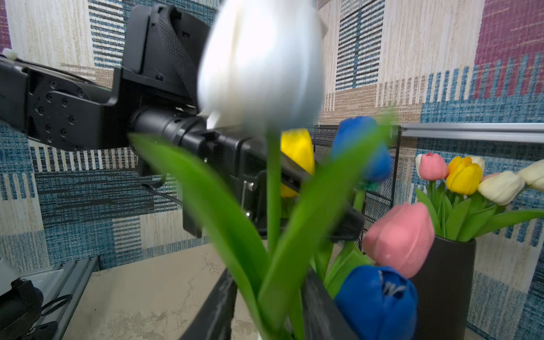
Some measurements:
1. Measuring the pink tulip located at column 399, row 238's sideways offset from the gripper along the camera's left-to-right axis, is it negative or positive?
positive
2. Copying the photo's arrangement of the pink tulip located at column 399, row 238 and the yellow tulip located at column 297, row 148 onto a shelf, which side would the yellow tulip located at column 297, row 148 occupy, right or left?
left
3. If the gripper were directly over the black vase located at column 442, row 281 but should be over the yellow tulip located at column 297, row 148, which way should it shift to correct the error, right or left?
left
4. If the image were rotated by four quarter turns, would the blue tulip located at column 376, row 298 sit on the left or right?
right
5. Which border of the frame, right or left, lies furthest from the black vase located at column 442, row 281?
left
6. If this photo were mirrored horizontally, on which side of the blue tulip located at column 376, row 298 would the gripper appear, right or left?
right
